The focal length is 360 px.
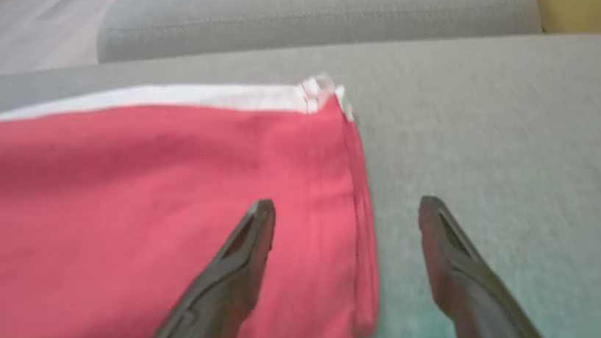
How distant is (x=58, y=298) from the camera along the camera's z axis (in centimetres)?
12.9

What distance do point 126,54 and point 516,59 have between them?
422mm

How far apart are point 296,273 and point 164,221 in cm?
5.9

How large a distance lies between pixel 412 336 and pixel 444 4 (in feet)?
1.204

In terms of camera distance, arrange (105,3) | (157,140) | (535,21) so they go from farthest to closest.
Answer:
(105,3) > (535,21) > (157,140)

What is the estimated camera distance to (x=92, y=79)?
28.1cm

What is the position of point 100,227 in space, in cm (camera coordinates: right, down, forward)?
(-7.8, 2.3, 15.0)

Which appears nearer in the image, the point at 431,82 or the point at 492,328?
the point at 492,328

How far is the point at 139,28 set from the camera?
44.9 cm

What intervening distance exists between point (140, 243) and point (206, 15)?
35.5 cm

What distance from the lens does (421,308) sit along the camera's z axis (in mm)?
113

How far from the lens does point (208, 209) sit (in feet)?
0.487

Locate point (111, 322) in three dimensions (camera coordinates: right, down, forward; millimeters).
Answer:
(-58, 48, 117)

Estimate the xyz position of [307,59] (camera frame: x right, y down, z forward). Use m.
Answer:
(0.005, -0.075, 0.253)

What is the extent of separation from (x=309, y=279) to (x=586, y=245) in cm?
10.1

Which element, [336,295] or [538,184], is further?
[538,184]

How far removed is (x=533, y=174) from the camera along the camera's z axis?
144mm

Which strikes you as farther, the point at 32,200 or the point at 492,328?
the point at 32,200

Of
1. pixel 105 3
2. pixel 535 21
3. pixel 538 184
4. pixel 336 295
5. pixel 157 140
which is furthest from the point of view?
pixel 105 3

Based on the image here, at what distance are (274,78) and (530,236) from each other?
0.554 feet

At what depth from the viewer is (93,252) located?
14.2cm

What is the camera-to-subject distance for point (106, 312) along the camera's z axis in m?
0.121

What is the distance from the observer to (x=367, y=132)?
17.8 centimetres
